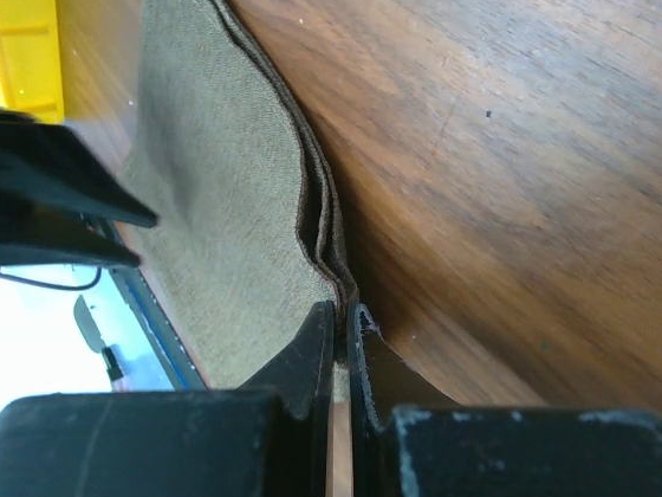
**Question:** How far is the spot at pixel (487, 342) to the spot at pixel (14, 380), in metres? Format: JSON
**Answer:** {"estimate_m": 2.725}

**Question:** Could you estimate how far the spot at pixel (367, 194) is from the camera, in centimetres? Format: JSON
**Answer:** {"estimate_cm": 16.4}

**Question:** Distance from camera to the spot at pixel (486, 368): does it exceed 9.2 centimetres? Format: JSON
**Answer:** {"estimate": true}

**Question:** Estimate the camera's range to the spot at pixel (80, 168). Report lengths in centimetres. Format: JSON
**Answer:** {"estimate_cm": 27.7}

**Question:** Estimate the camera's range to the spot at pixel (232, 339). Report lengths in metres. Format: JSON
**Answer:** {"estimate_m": 0.299}

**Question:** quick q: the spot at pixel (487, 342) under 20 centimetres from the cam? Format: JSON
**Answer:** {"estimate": true}

